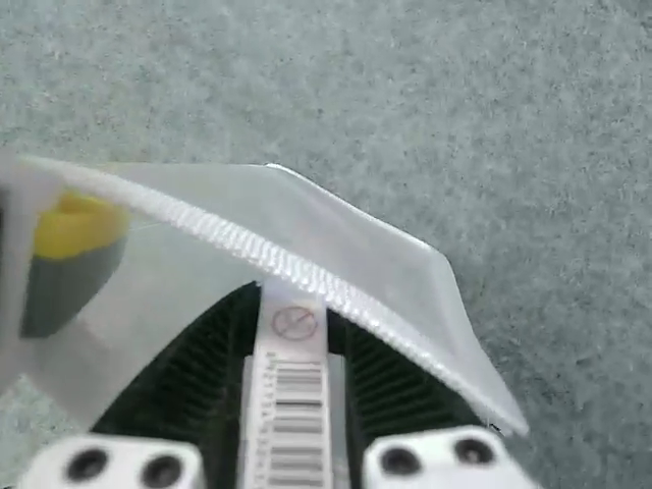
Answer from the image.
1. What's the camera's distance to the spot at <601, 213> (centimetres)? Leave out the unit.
26.2
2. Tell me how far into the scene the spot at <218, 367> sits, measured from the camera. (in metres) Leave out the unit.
0.101
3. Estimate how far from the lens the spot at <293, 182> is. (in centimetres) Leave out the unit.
27.3
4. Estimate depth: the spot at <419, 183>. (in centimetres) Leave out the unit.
27.3
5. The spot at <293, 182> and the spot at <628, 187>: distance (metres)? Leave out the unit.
0.190
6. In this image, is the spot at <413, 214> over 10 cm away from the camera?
Yes.
